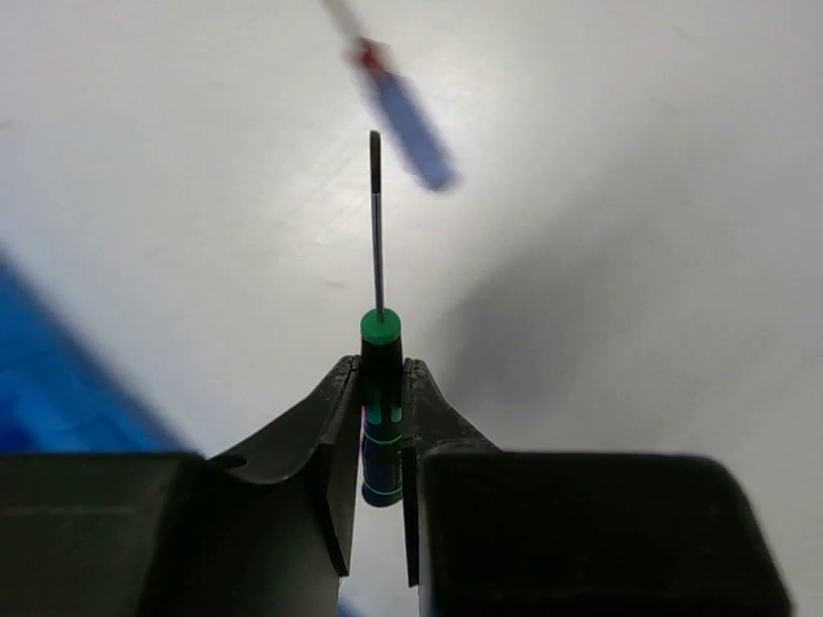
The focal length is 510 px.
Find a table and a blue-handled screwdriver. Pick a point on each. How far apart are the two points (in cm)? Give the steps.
Table: pixel (643, 194), depth ≈ 23.8 cm
Blue-handled screwdriver: pixel (410, 127), depth ≈ 24.4 cm
Gap in the image plane ≈ 11.5 cm
Depth gap = 24.4 − 23.8 = 0.6 cm
Total distance = √(gap in the image plane² + depth gap²) = √(11.5² + 0.6²) = 11.5 cm
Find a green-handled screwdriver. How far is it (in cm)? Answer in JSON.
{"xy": [381, 329], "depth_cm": 13.6}
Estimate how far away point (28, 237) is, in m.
0.28
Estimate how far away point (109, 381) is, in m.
0.28
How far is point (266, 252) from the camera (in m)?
0.27
